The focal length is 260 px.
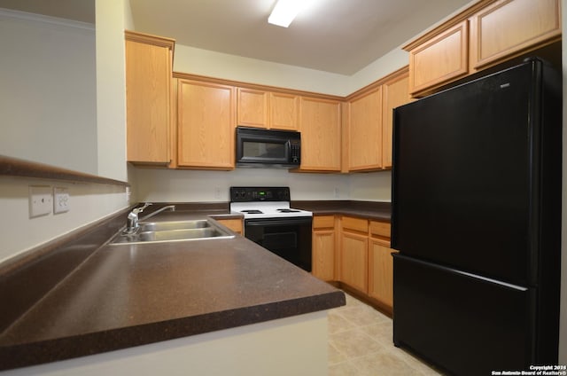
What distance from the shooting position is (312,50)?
9.66 ft

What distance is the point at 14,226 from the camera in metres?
0.49

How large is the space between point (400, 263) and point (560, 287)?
0.76m

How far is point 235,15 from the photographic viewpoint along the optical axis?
2.32 m

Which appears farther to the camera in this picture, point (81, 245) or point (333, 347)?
point (333, 347)

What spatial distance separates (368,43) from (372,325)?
9.11ft

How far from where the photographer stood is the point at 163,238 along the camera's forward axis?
1.71 meters

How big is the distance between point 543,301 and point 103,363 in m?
1.65

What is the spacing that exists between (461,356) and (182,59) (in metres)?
3.46

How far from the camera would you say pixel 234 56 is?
305 centimetres

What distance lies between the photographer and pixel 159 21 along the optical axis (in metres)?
2.41

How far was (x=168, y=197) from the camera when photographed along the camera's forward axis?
2807mm

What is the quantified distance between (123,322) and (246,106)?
2603 mm

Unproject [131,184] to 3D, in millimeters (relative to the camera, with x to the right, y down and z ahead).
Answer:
(-1333, -35, 2270)

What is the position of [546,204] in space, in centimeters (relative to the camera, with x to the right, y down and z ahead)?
(117, 7, 116)

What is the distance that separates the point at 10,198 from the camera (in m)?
0.48

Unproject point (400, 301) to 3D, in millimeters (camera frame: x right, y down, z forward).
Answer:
(810, 785, 1798)

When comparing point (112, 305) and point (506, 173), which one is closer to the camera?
point (112, 305)

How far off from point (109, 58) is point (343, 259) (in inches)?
107

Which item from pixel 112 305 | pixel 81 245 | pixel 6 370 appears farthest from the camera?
pixel 81 245

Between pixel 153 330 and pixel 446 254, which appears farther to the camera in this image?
pixel 446 254

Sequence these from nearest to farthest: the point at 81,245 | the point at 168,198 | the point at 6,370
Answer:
the point at 6,370 → the point at 81,245 → the point at 168,198

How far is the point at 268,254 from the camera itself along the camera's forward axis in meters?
1.00
